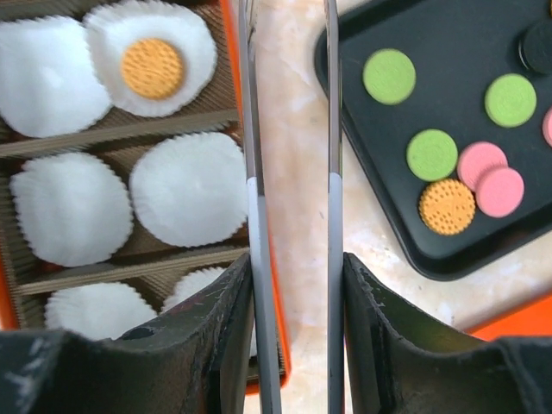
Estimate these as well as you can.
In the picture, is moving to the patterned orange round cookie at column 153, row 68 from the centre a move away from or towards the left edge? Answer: towards
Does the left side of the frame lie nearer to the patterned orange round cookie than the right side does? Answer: yes
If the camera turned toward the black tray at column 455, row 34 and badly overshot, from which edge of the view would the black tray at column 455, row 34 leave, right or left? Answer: left
